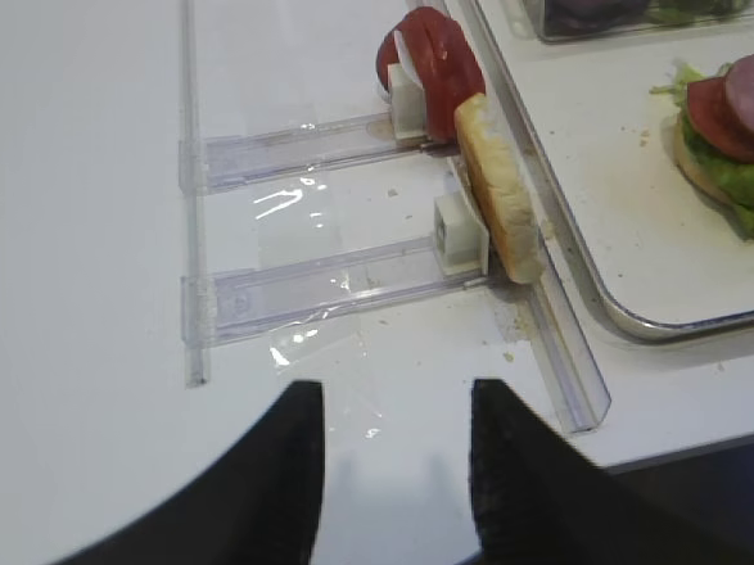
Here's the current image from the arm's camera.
**Question:** What is the lateral distance, with direction, from the gripper tips to the tray stand tomato slices @ [430, 58]? (in cm) Tell me briefly.
**Answer:** About 2.2 cm to the right, I think.

**Question:** Estimate how much forward motion is left before the fingertips come level with the tray stand tomato slices @ [430, 58]. (in cm) Tell me briefly.
**Answer:** Around 25.1 cm forward.

**Question:** Looking at the wrist camera feed, what's the up/down separation between the tray stand tomato slices @ [430, 58] and the gripper's pointing line? (in cm) Answer in a sentence.
**Answer:** That's 5.7 cm up, gripper frame.

